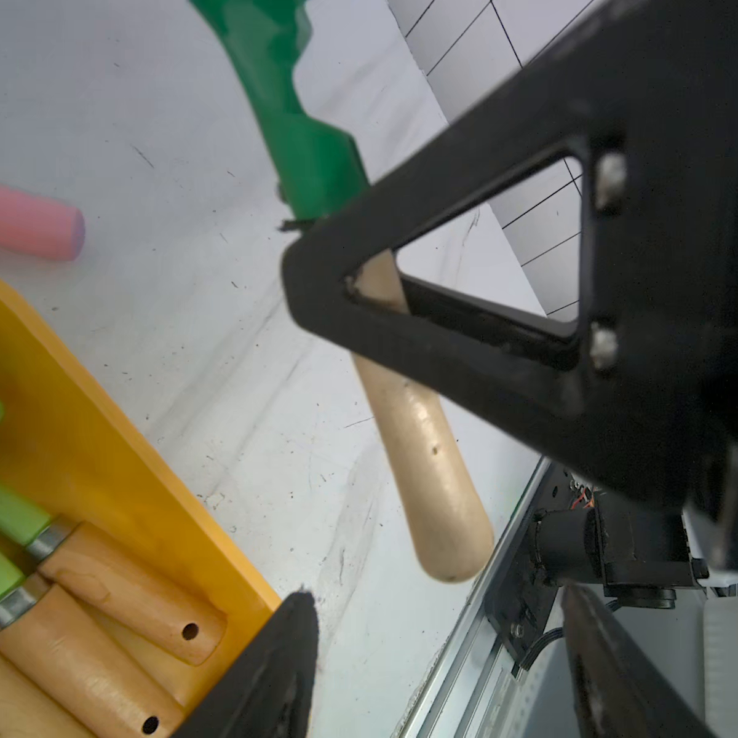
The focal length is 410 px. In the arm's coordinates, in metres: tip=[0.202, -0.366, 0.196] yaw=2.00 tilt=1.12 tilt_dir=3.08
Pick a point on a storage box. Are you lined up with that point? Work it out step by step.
Storage box: pixel (76, 408)
Going straight down, the gripper lands at: (214, 590)
Gap right in the picture ~ -0.066 m
Gap up in the picture ~ 0.059 m
Picture right, in the arm's axes = (cos(yaw), sin(yaw)) = (cos(2.00), sin(2.00)) = (-0.416, 0.909)
Picture up, in the arm's axes = (-sin(yaw), cos(yaw)) = (-0.909, -0.416)
Move = gap right * picture right + gap up * picture up = -0.066 * (-0.416, 0.909) + 0.059 * (-0.909, -0.416) = (-0.026, -0.085) m
Target = tip + move = (0.202, -0.366) + (-0.026, -0.085) = (0.176, -0.451) m
Length of the move = sqrt((-0.026)**2 + (-0.085)**2) = 0.089 m
Lined up (within 0.02 m)? 0.089 >= 0.02, so no
